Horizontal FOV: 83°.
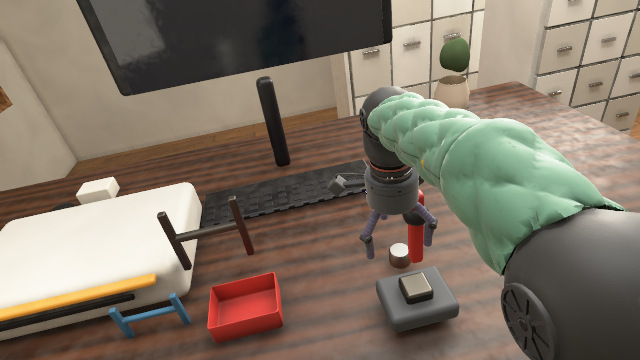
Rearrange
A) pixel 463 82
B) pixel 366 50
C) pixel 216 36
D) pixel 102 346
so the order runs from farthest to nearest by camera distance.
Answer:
1. pixel 366 50
2. pixel 463 82
3. pixel 216 36
4. pixel 102 346

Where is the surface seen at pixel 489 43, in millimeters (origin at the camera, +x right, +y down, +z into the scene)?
(1020, -821, 2170)

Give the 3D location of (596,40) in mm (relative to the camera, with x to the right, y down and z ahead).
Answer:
(1406, -709, 1833)

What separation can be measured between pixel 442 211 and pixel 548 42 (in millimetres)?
1308

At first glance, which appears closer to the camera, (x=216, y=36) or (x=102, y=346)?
(x=102, y=346)

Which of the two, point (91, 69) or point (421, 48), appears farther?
point (91, 69)

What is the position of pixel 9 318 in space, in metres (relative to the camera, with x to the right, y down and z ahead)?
(-0.719, 0.321, 0.835)

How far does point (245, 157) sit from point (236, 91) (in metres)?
2.193

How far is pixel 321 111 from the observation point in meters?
3.747

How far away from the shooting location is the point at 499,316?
0.776 meters

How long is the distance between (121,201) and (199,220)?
0.247 m

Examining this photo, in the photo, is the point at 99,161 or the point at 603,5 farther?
the point at 99,161

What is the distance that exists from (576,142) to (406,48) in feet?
4.970

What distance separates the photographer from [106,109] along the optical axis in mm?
3394

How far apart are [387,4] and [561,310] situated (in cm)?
119.9

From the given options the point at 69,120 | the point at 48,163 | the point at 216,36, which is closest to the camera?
the point at 216,36

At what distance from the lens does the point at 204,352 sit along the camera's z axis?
808mm

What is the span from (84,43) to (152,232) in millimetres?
2912

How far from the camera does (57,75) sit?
3.167 metres

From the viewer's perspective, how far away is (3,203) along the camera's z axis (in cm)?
150.9

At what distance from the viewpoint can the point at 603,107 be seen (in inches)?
81.47

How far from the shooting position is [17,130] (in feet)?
9.501

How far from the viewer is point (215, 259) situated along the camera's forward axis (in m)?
1.048
